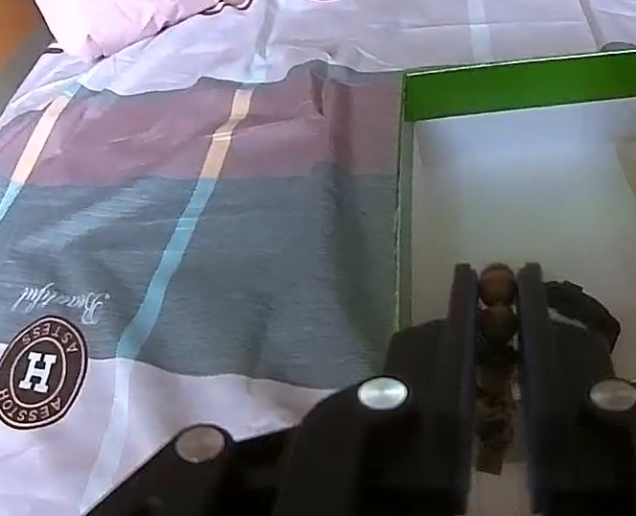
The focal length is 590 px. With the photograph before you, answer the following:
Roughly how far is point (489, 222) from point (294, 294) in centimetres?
12.1

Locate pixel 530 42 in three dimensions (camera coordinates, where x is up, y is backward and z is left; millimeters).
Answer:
(178, -442, -172)

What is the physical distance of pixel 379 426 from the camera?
0.264ft

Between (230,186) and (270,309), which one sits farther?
(230,186)

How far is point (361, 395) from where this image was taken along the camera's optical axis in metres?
0.086

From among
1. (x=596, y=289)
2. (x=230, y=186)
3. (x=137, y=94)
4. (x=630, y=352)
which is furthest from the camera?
(x=137, y=94)

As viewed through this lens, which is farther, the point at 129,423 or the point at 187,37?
the point at 187,37

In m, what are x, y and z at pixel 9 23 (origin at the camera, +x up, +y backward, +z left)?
(0.247, -0.612, 0.396)

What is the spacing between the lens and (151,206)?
425 mm

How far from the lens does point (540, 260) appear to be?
0.308 meters

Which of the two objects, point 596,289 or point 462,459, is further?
point 596,289

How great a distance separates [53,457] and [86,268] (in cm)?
14.0

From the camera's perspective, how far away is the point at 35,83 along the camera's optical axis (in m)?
0.628

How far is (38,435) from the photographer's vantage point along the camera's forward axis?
322mm

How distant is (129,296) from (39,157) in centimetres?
22.0

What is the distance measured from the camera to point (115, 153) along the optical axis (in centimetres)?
48.0

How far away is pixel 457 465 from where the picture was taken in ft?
0.247

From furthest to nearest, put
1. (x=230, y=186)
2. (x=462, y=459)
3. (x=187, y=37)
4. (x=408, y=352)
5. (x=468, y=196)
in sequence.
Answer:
(x=187, y=37), (x=230, y=186), (x=468, y=196), (x=408, y=352), (x=462, y=459)

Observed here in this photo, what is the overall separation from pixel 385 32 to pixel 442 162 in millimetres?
194

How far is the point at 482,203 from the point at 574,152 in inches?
2.84

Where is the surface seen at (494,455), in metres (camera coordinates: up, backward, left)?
(-0.042, -0.114, -0.033)

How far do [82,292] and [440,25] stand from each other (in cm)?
37.2

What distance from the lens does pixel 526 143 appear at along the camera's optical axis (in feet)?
1.147
